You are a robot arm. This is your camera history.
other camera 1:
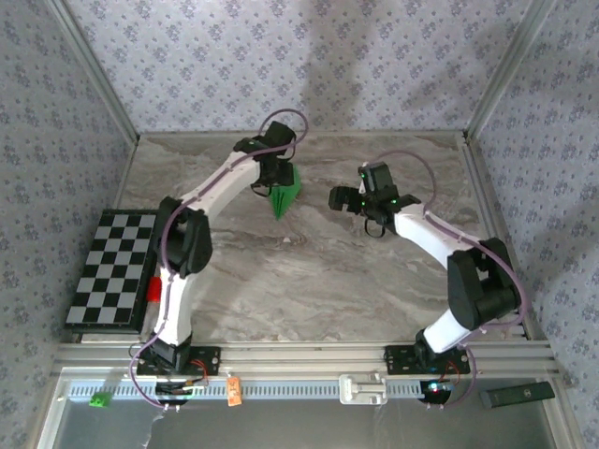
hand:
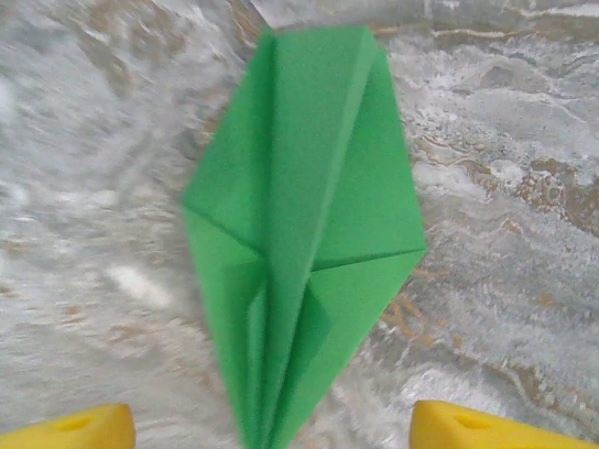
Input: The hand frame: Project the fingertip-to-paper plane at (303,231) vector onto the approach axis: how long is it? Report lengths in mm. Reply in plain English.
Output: For the fingertips to be even with the paper plane at (303,231), the arm must advance 92mm.
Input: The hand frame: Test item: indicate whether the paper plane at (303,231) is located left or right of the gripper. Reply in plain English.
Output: In the photo, the paper plane at (303,231) is found to the right of the gripper.
